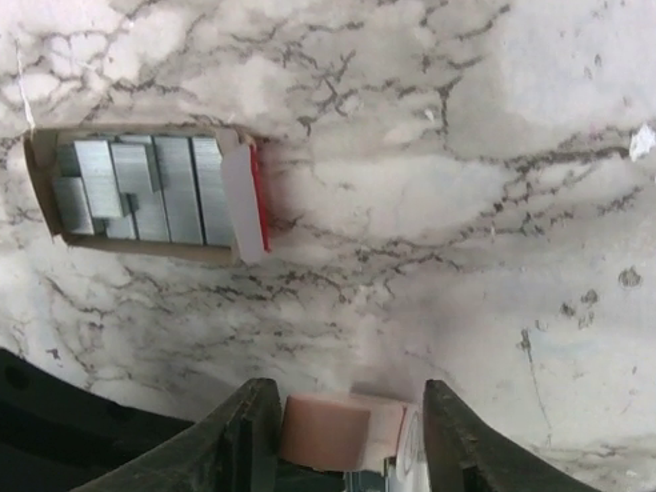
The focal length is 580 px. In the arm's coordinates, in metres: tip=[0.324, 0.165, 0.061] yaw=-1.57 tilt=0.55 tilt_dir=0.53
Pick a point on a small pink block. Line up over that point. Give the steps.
Small pink block: at (328, 432)
Going straight down, the gripper lands at: (396, 320)
Gap right in the picture ≈ -0.005 m
Gap up in the picture ≈ -0.011 m
Picture right, in the arm's axes = (cos(yaw), sin(yaw)) = (cos(-1.57), sin(-1.57)) = (0.001, -1.000)
Picture up, in the arm's axes = (-sin(yaw), cos(yaw)) = (1.000, 0.001)
Move = gap right · picture right + gap up · picture up = -0.005 · (0.001, -1.000) + (-0.011) · (1.000, 0.001) = (-0.011, 0.005) m
New position = tip + move = (0.324, 0.165) + (-0.011, 0.005) = (0.313, 0.170) m
Length of the move = √((-0.011)² + 0.005²) = 0.012 m
Lined up before moving (within 0.02 m)? 0.012 < 0.02, so yes
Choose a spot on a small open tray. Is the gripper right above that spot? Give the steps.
Small open tray: at (151, 194)
Going straight down, the gripper lands at: (396, 320)
Gap right in the picture ≈ -0.080 m
Gap up in the picture ≈ 0.040 m
Picture right, in the arm's axes = (cos(yaw), sin(yaw)) = (cos(-1.57), sin(-1.57)) = (0.001, -1.000)
Picture up, in the arm's axes = (-sin(yaw), cos(yaw)) = (1.000, 0.001)
Move = gap right · picture right + gap up · picture up = -0.080 · (0.001, -1.000) + 0.040 · (1.000, 0.001) = (0.040, 0.080) m
New position = tip + move = (0.324, 0.165) + (0.040, 0.080) = (0.364, 0.245) m
Length of the move = √(0.040² + 0.080²) = 0.089 m
Lined up (within 0.02 m)? 0.089 ≥ 0.02, so no
